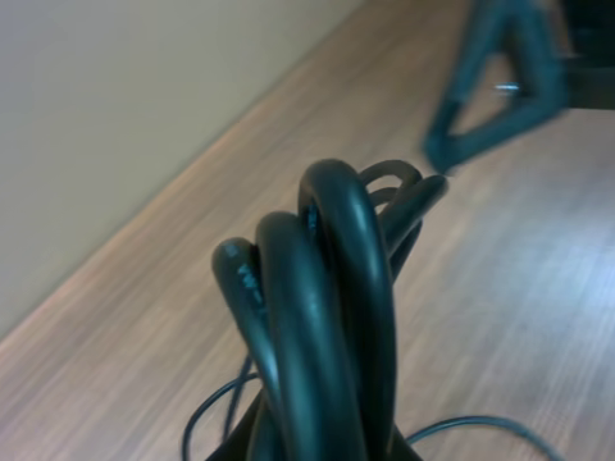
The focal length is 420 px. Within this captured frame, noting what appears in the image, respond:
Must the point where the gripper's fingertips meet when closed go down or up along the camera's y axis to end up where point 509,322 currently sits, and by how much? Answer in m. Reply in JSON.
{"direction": "down", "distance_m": 0.051}

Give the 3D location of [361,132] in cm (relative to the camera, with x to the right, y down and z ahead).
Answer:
(7.5, -13.5, 57.0)

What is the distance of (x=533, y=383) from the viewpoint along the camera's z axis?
1.124 feet

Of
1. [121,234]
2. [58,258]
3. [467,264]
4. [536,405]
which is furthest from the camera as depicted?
[121,234]

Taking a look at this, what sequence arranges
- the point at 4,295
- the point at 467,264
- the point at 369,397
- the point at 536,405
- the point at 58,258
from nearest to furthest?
the point at 369,397 → the point at 536,405 → the point at 467,264 → the point at 4,295 → the point at 58,258

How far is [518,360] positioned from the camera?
35.6cm

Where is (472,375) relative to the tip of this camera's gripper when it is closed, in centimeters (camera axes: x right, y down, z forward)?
(14.2, 9.4, 26.3)

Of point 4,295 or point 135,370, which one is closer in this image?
point 135,370

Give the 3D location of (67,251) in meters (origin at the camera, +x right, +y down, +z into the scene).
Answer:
(-0.299, 0.026, 0.525)

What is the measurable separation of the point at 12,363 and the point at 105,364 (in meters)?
0.121

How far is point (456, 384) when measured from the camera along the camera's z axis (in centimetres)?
35.7

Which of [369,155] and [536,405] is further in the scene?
[369,155]

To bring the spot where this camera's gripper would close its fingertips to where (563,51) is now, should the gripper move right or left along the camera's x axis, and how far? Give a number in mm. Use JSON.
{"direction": "right", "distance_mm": 103}

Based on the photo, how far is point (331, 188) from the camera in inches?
2.87

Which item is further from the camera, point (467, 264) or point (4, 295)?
point (4, 295)

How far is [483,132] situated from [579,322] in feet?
0.967

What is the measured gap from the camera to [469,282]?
1.341 feet

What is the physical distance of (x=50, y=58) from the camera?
42.8 centimetres

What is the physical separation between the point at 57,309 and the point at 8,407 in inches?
4.43

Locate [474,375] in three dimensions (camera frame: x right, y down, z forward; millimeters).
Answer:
(147, 128, 357)

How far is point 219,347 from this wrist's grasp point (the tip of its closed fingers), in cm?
35.7

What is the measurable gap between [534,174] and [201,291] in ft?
1.324

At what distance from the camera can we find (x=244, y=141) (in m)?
0.613

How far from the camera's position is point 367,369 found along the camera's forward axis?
0.067 m

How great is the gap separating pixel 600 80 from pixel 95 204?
1.752 feet

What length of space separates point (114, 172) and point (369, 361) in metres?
0.539

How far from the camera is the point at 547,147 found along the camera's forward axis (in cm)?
48.4
